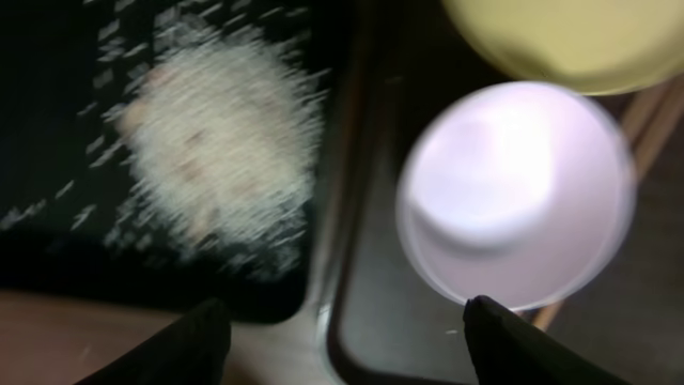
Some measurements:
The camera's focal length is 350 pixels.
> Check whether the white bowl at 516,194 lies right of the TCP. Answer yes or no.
yes
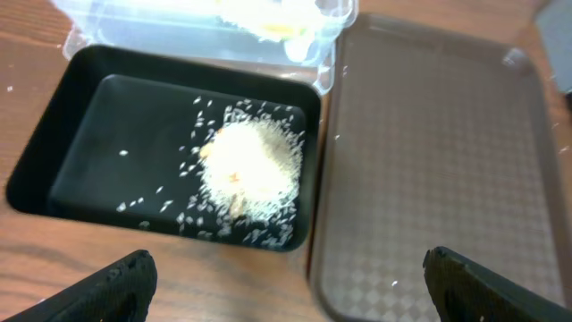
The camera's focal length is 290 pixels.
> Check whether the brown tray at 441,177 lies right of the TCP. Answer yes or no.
yes
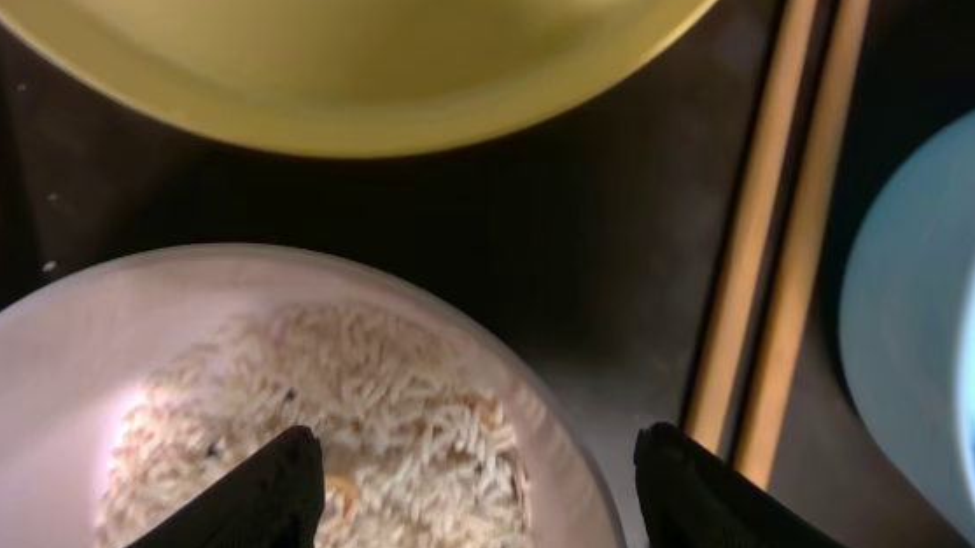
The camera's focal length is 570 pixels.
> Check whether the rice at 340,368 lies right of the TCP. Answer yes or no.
no
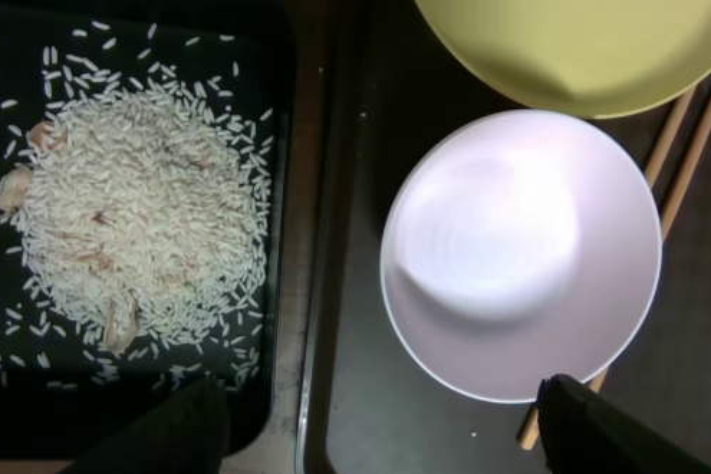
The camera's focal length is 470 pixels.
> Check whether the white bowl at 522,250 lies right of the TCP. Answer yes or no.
yes
